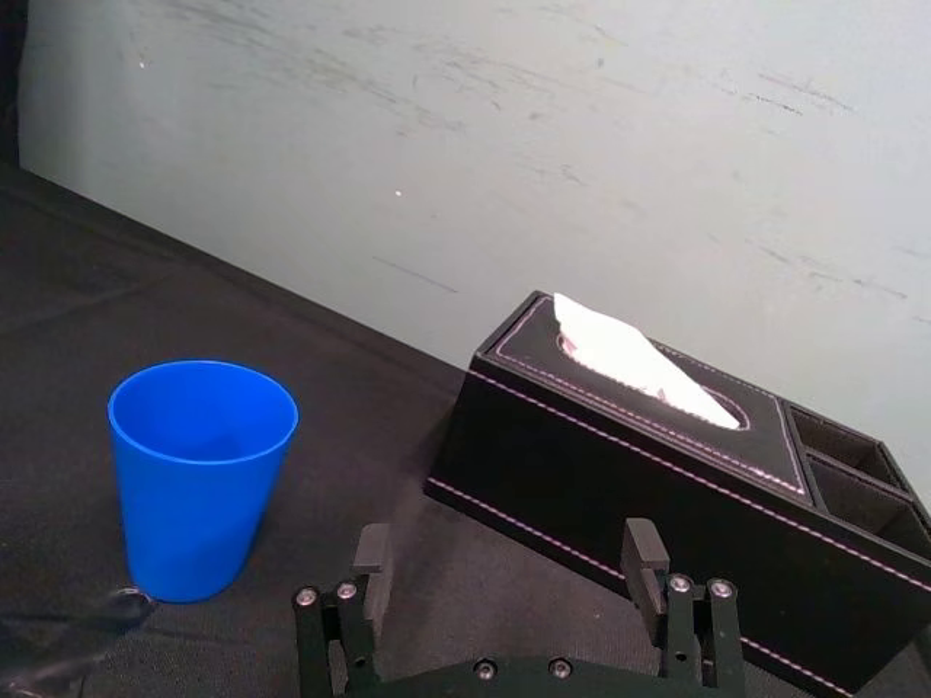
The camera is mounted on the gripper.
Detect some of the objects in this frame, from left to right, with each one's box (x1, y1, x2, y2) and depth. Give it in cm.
blue plastic cup: [108, 361, 298, 602], 24.6 cm
black leather tissue box: [425, 292, 931, 697], 25.5 cm
white tissue: [554, 294, 739, 429], 31.5 cm

